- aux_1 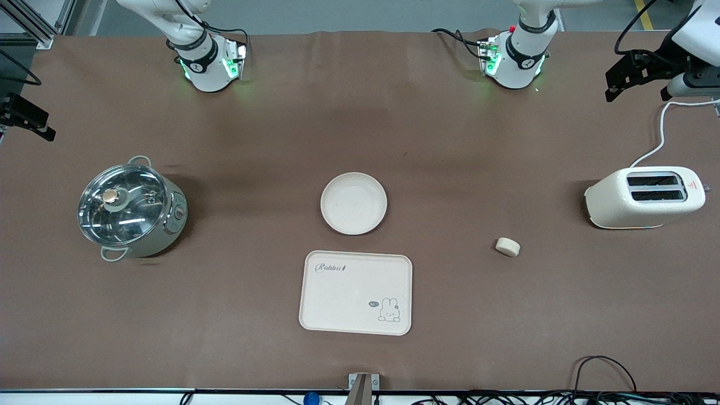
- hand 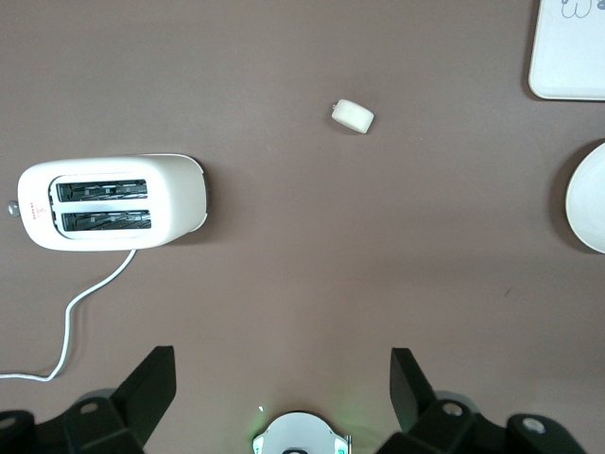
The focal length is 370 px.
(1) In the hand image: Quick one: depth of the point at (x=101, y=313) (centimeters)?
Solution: The point at (x=101, y=313) lies at roughly 70.5cm from the camera.
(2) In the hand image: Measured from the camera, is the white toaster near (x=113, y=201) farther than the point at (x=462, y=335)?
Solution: no
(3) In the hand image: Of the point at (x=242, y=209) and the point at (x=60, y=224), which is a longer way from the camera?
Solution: Of the pair the point at (x=242, y=209) and the point at (x=60, y=224), the one farther out is the point at (x=242, y=209).
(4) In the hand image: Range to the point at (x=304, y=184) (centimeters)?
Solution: The point at (x=304, y=184) lies at roughly 63.8cm from the camera.
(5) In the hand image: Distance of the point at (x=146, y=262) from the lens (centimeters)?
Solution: The point at (x=146, y=262) appears at a camera distance of 68.0cm.
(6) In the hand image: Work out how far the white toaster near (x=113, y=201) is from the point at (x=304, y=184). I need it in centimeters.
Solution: Measured in 3D, the distance from the white toaster near (x=113, y=201) to the point at (x=304, y=184) is 29.9cm.
